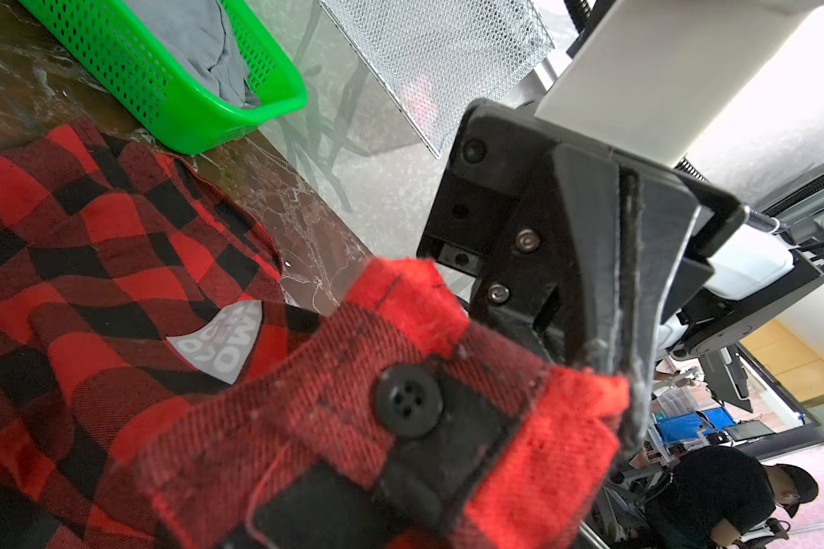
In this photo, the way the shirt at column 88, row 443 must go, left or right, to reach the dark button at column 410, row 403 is right.
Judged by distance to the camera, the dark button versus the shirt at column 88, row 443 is closer.
